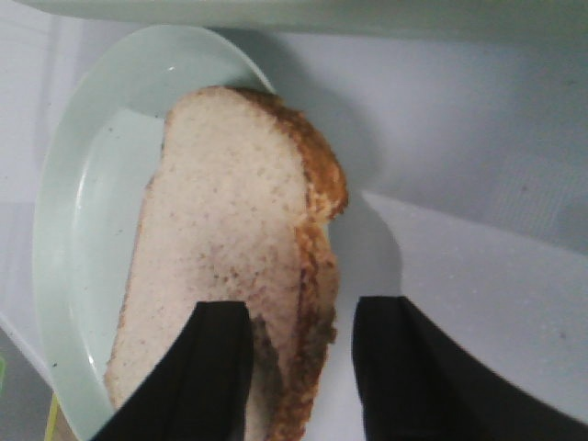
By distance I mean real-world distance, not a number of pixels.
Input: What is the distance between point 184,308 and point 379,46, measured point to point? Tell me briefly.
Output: Somewhere around 10.6 cm.
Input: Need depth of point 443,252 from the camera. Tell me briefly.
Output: About 13.3 cm.
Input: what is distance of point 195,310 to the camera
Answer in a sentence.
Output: Point 195,310 sits about 10.6 cm away.
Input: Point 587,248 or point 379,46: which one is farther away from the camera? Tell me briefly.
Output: point 379,46
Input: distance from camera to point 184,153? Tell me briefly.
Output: Around 15.4 cm.
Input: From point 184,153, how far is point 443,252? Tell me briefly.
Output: Best guess: 8.9 cm.
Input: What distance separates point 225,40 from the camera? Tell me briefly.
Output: About 15.8 cm.
